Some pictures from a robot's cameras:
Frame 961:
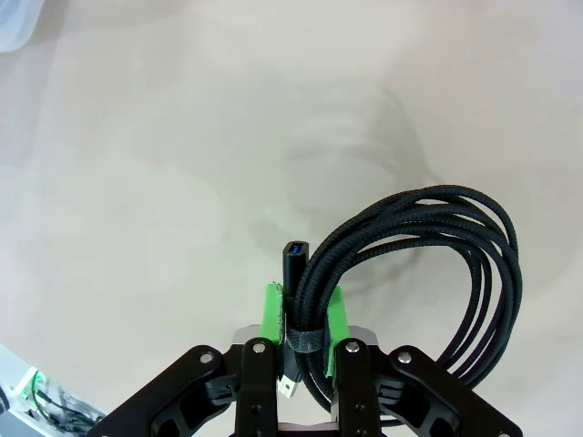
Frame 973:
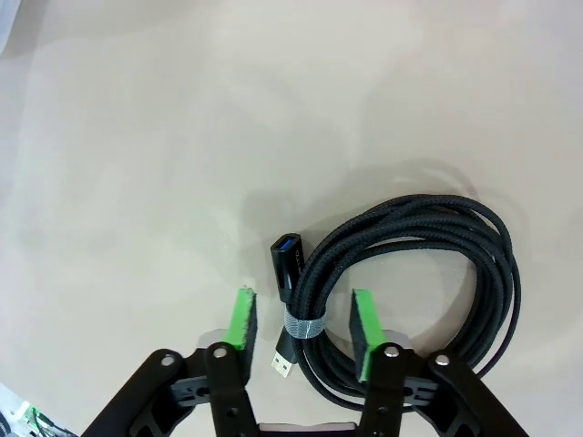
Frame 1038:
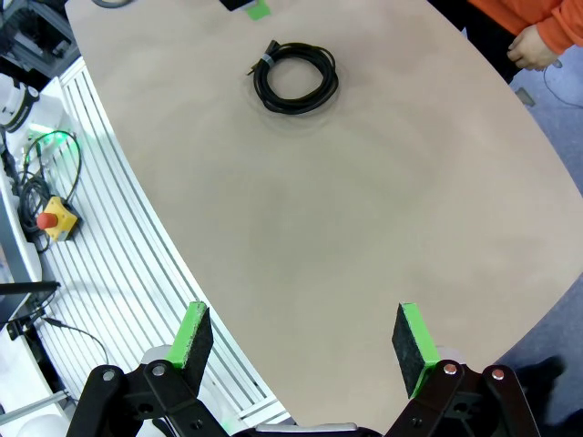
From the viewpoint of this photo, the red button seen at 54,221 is 600mm away.
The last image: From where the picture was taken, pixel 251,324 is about 456mm away.
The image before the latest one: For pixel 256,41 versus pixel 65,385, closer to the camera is pixel 256,41.
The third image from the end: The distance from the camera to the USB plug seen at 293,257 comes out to 136mm.
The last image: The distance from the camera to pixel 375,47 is 469mm.
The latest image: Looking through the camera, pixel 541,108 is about 1238mm away.
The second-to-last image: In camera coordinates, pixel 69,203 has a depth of 164mm.
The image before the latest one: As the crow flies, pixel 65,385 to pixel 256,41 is 310mm.
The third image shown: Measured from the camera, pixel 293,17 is 491mm away.
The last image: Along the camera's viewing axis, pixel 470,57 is 449mm out.
